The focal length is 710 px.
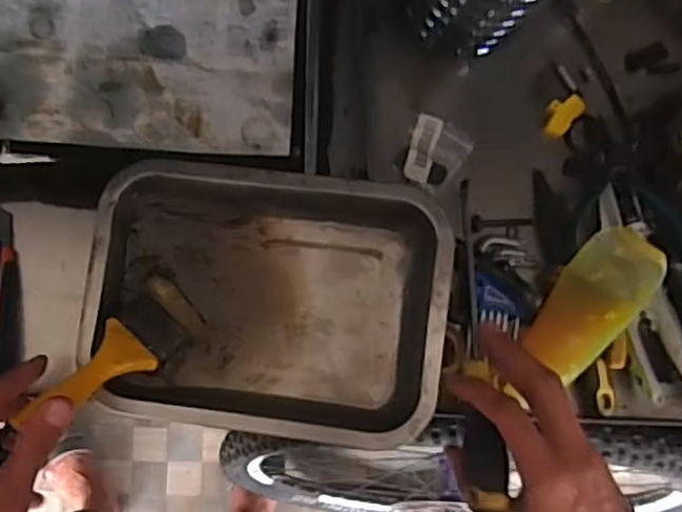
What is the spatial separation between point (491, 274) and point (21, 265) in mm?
368

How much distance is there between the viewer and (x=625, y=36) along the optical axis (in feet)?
2.112

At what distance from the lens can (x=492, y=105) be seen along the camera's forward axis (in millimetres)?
627

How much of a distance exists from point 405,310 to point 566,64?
0.253 metres

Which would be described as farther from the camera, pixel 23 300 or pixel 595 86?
pixel 595 86

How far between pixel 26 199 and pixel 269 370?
23.4cm

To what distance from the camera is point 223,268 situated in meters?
0.546

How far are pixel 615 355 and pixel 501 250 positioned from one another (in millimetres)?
116

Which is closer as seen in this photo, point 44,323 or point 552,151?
point 44,323

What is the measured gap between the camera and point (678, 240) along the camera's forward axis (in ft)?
1.985

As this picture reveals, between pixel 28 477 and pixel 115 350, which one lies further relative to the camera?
pixel 115 350

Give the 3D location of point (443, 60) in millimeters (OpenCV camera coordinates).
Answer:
(80, -161, 623)

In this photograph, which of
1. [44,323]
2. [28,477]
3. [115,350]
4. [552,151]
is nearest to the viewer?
[28,477]

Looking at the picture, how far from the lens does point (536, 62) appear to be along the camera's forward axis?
2.061ft

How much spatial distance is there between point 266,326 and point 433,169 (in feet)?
0.602

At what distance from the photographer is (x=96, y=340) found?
49.7cm

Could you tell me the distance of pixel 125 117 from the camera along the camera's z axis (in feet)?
1.813

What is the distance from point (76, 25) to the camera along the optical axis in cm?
55.2

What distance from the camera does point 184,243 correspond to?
54.2cm

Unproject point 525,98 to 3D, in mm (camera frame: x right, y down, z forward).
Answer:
(147, -128, 626)

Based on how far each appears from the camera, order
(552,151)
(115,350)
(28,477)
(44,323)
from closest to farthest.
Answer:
(28,477) < (115,350) < (44,323) < (552,151)

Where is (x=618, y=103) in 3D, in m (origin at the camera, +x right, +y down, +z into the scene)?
(0.222, -0.123, 0.635)
